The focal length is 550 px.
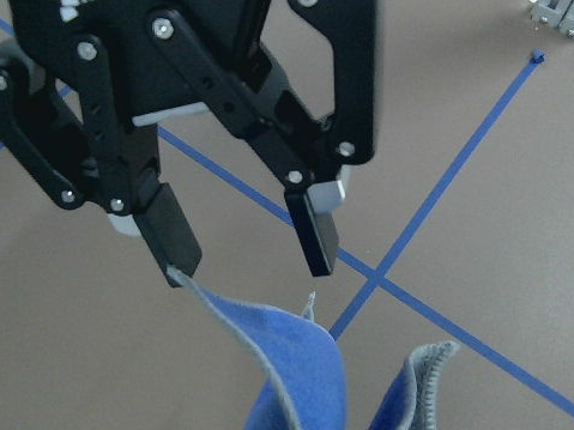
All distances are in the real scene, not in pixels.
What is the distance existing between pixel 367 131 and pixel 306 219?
0.141 feet

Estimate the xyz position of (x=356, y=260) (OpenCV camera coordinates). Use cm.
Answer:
(6.4, 4.2, 51.5)

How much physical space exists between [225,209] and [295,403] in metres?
0.39

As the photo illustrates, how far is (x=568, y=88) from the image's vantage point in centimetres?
60.6

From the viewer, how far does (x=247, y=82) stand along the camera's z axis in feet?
0.56

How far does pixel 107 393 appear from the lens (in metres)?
0.46

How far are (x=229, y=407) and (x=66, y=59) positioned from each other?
35.3cm

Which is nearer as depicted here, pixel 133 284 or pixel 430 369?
pixel 430 369

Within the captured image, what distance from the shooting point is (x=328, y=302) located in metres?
0.50

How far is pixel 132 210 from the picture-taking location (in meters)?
0.20

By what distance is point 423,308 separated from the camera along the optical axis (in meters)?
0.49

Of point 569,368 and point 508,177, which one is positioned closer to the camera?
point 569,368

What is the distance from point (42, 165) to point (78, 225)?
0.36 metres

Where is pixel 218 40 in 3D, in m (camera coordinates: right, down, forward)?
(-0.020, -0.050, 0.158)

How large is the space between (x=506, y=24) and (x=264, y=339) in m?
0.60

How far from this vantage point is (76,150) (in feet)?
0.67

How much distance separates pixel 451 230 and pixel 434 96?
162 mm

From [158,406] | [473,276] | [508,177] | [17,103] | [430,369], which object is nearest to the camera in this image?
[17,103]

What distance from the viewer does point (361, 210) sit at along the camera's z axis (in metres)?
0.54

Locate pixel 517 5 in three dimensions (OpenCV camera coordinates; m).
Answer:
(0.272, -0.249, 0.665)

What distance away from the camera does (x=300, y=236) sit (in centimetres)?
20.7

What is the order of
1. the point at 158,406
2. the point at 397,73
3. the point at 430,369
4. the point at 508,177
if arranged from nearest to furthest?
the point at 430,369 → the point at 158,406 → the point at 508,177 → the point at 397,73
